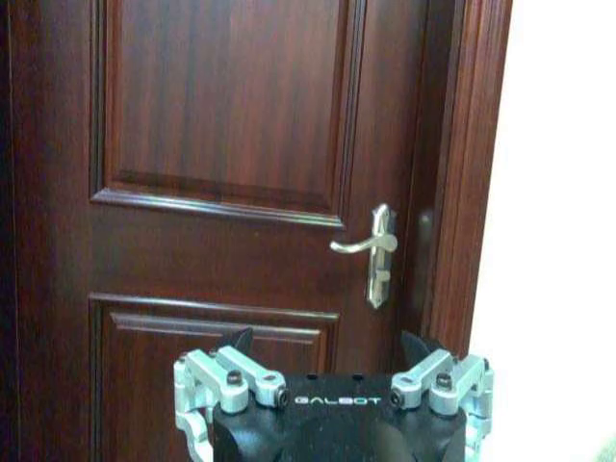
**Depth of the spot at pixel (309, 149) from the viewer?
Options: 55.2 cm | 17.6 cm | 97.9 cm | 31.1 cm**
55.2 cm

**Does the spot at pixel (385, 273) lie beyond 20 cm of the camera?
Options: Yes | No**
Yes

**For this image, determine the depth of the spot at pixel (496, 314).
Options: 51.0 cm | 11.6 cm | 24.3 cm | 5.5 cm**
51.0 cm

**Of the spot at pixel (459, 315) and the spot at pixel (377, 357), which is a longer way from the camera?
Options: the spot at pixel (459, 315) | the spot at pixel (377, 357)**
the spot at pixel (377, 357)

